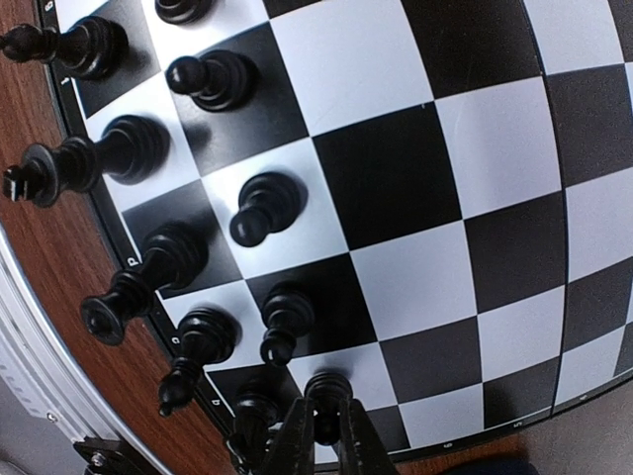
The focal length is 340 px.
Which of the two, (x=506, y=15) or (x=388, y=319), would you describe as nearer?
(x=506, y=15)

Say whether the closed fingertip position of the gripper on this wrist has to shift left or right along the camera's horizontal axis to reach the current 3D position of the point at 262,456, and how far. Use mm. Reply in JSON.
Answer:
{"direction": "left", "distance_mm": 21}

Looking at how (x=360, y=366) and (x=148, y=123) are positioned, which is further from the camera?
(x=360, y=366)

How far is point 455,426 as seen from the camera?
0.363 ft

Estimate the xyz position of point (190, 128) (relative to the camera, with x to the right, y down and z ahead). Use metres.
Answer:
(-0.034, -0.028, 0.081)

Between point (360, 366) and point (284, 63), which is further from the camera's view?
point (360, 366)

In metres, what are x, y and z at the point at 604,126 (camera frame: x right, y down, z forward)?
(0.081, -0.031, 0.068)

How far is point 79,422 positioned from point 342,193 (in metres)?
0.24

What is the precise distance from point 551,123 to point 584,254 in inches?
1.68

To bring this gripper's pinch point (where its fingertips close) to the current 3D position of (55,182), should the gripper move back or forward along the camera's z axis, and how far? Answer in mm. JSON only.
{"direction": "back", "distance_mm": 44}

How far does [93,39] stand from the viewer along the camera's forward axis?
2.58 inches

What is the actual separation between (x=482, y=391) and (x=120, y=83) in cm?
15.5

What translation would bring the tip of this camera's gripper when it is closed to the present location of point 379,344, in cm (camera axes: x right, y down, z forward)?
(1.6, -2.1, 0.6)

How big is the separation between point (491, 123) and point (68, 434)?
1.043 feet

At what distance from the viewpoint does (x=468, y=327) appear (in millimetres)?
94

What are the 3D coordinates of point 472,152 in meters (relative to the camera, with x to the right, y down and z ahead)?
(0.038, -0.021, 0.076)

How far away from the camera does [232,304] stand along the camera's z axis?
0.322 ft

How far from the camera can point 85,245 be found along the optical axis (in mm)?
117

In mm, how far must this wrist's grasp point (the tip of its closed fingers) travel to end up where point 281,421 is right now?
33

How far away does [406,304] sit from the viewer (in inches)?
3.64

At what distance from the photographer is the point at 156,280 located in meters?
0.08

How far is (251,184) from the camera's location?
7.9cm

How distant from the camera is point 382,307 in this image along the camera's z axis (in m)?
0.09

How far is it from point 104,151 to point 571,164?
0.389 ft
